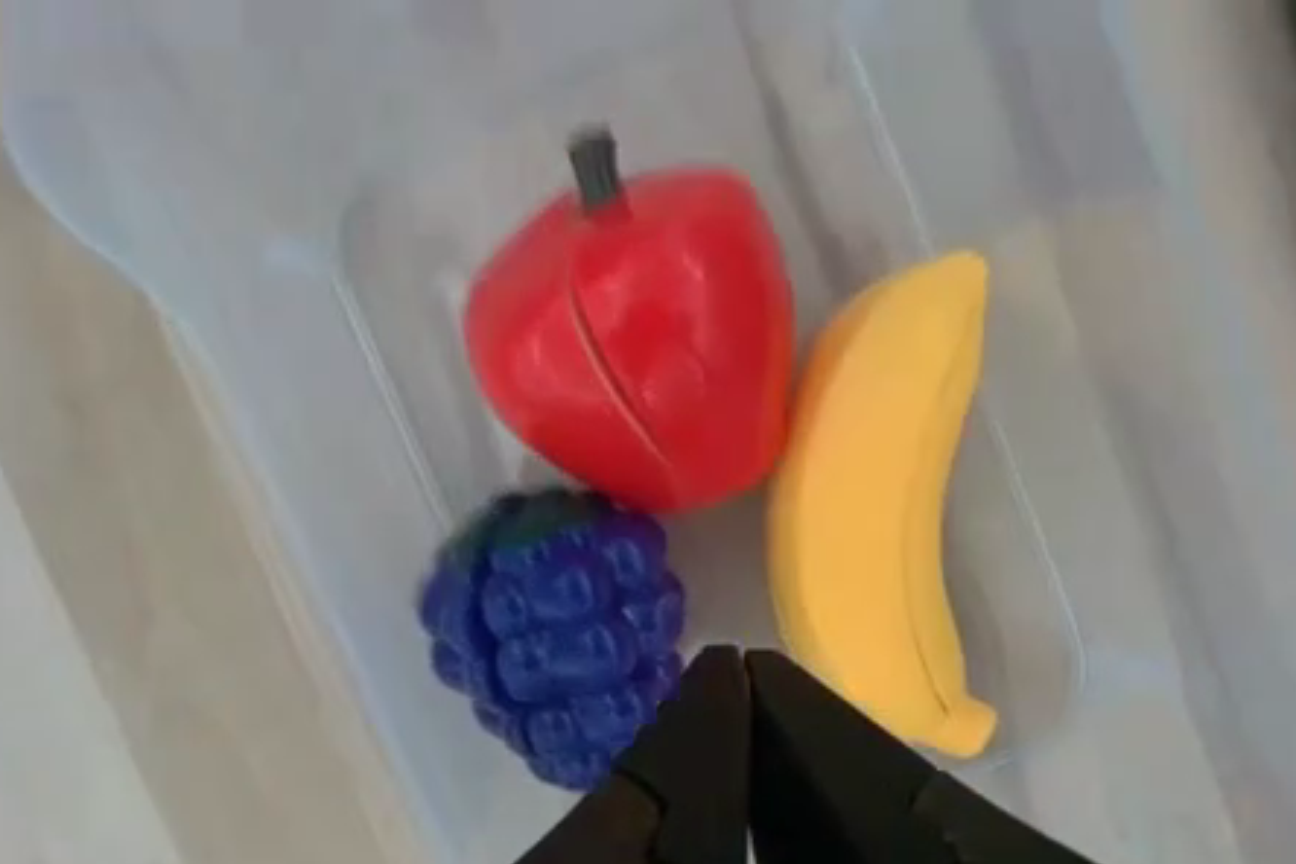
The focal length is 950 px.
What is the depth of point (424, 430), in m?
0.209
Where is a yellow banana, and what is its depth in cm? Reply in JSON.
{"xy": [877, 509], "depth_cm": 17.5}
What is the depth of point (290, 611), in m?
0.216
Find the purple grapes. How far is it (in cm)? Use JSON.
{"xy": [558, 626], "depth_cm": 16.7}
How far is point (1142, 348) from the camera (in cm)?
20.0
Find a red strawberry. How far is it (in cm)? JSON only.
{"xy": [629, 337], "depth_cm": 15.4}
